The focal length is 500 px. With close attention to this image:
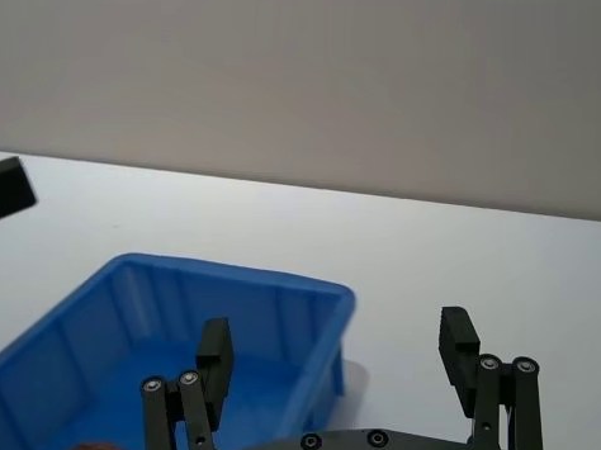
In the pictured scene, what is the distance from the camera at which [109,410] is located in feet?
1.08

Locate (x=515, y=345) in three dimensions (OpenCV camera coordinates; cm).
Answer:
(15.1, 8.5, 34.8)

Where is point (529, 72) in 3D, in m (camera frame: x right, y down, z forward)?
(0.202, -0.135, 0.425)

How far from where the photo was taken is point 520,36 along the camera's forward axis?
0.41 metres

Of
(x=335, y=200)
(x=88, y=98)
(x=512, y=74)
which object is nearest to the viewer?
(x=512, y=74)

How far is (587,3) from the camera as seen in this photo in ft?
1.25

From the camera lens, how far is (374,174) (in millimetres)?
538

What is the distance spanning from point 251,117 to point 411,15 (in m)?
0.21

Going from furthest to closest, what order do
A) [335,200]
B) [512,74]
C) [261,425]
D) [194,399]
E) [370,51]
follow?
[335,200], [370,51], [512,74], [261,425], [194,399]

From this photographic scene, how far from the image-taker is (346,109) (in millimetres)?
512

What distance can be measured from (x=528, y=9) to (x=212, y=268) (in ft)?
1.08

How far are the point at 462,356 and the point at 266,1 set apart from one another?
432 millimetres

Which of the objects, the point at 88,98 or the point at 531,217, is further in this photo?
the point at 88,98

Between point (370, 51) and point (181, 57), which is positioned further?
point (181, 57)

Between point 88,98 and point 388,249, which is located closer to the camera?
point 388,249

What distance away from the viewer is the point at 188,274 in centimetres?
33.4

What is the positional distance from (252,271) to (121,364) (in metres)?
0.12

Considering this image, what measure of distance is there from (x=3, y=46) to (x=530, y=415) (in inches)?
29.01

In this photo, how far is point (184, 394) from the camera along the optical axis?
13.9 centimetres

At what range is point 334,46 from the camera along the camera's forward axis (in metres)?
0.48

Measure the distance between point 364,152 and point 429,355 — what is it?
249 mm

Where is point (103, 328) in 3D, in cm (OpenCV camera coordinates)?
(-13.1, 6.9, 34.2)

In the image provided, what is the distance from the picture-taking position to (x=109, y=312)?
0.34 meters
